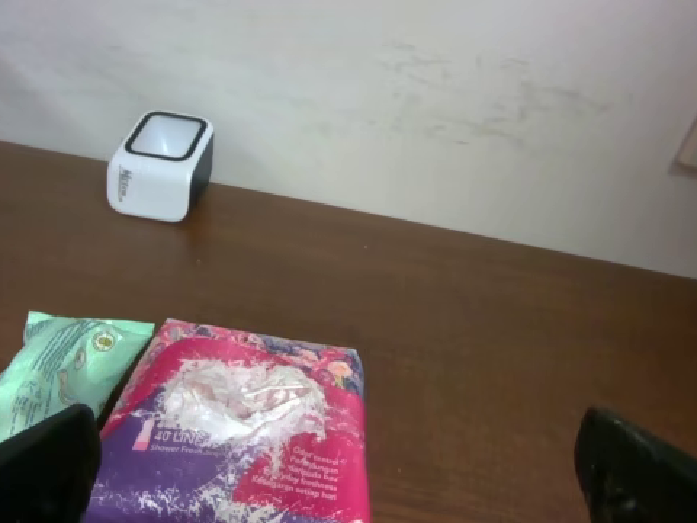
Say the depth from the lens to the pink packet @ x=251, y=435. 21.7 cm
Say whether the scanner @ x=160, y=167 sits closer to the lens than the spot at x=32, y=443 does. No
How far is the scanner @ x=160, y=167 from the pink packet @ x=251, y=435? 35.8 cm
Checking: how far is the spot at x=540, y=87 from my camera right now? 54.3 cm
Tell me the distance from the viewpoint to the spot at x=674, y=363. 45.6 cm
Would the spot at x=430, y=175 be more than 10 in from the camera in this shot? Yes
